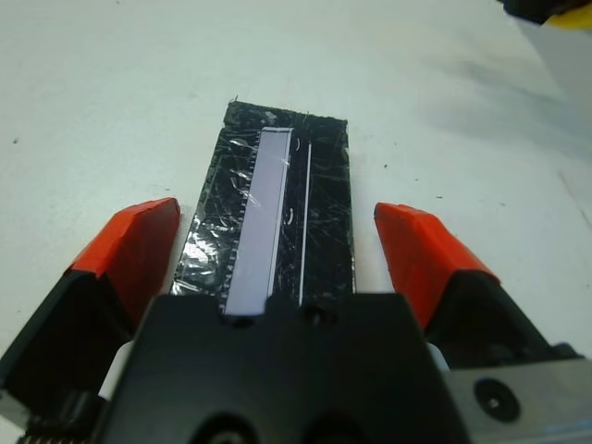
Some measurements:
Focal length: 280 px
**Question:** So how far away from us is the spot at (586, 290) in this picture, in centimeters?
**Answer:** 14.6

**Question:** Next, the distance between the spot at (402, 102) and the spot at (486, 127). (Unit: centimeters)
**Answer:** 6.7

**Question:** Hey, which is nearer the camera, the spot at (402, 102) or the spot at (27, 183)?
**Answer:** spot at (27, 183)

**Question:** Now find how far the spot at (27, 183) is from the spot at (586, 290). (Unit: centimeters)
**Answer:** 29.2

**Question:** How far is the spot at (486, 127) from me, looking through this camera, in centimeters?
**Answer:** 21.0

